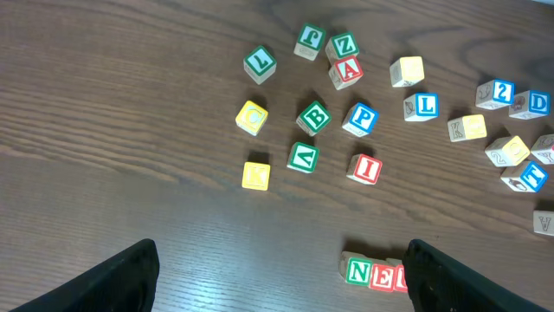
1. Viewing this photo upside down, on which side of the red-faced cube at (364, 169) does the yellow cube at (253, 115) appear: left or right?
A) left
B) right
B) right
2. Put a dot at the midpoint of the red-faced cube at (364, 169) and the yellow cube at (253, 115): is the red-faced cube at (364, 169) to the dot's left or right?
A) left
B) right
B) right
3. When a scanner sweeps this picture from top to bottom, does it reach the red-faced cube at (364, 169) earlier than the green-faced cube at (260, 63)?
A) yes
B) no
B) no
